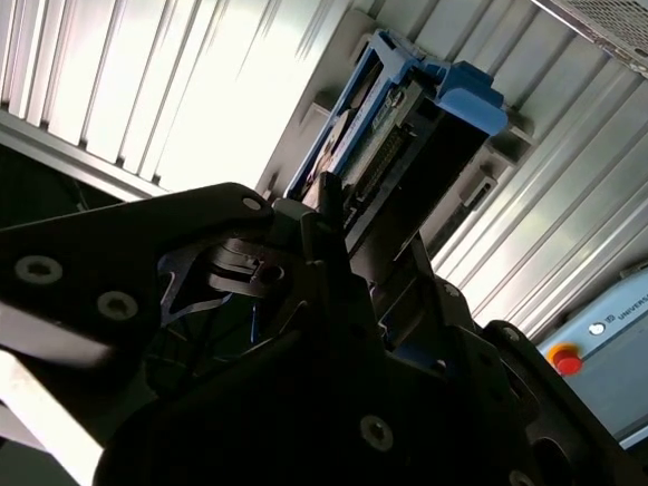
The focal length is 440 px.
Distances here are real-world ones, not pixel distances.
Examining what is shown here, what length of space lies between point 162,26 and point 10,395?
406mm

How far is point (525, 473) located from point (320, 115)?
380 millimetres

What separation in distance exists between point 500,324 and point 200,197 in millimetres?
88

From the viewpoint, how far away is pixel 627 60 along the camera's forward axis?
361 millimetres

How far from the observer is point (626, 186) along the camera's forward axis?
44.7 centimetres

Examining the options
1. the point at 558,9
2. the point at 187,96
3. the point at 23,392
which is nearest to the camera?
the point at 23,392

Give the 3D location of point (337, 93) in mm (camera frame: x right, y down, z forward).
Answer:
(12, -139, 412)

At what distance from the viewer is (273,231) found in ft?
0.38

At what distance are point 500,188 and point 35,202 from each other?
1474 millimetres

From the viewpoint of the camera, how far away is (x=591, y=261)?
1.609ft

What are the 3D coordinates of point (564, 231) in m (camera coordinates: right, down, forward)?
(0.262, -0.013, 0.475)

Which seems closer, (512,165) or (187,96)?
(512,165)

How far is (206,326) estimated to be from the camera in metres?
1.54

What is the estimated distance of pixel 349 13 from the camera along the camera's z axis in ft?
1.25

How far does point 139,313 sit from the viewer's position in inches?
2.78

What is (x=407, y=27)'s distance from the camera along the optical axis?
15.24 inches

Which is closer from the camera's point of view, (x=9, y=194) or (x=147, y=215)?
(x=147, y=215)

